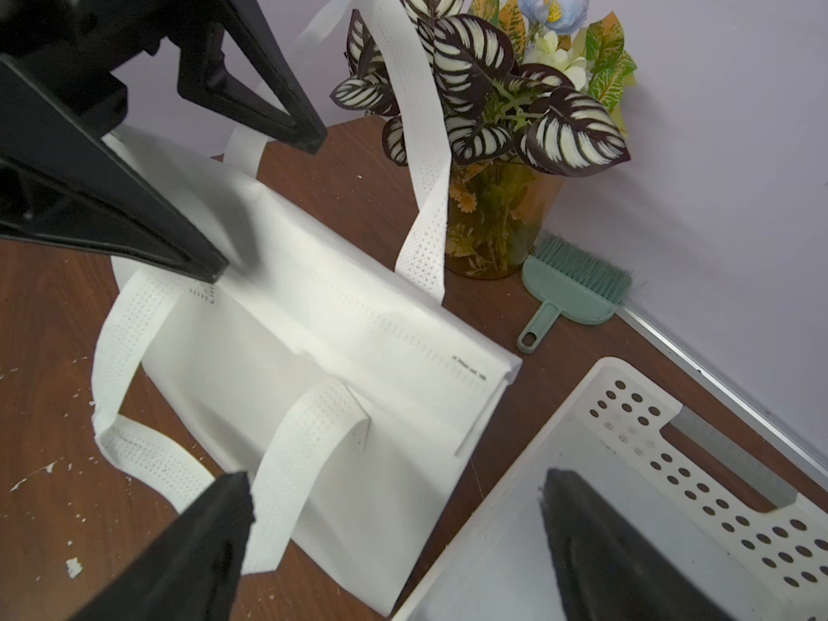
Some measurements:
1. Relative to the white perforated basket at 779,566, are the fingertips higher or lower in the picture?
Higher.
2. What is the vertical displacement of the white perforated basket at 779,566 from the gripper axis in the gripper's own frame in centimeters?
22.3 down
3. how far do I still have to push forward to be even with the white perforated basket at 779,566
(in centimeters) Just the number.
10.9
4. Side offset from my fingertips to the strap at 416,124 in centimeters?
1.4 to the right
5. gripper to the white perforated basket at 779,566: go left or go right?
right
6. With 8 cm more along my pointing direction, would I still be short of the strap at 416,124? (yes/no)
Yes.
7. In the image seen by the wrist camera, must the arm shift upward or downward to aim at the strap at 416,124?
up
